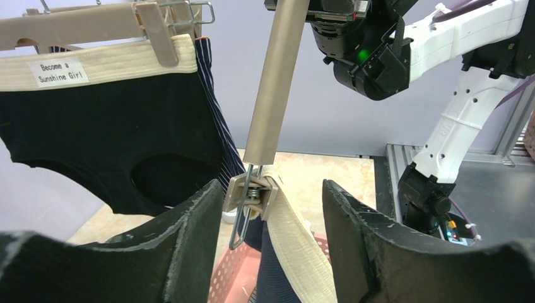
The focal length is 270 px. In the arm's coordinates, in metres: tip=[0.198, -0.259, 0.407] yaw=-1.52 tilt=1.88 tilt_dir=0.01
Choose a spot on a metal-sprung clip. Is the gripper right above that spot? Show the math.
Metal-sprung clip: at (255, 189)
Going straight down, the gripper lands at: (288, 286)
Offset right in the image ≈ -0.011 m
Offset up in the image ≈ 0.006 m
Image right, in the arm's axes = (cos(yaw), sin(yaw)) = (cos(-1.52), sin(-1.52)) = (0.051, -0.999)
Image up, in the arm's axes = (-sin(yaw), cos(yaw)) = (0.999, 0.051)
Move = offset right · image right + offset up · image up = -0.011 · (0.051, -0.999) + 0.006 · (0.999, 0.051) = (0.005, 0.011) m
Goal = tip + move = (0.198, -0.259) + (0.005, 0.011) = (0.203, -0.248) m
Length of the move = √(0.005² + 0.011²) = 0.012 m
Lined up (within 0.02 m)? 0.012 < 0.02, so yes
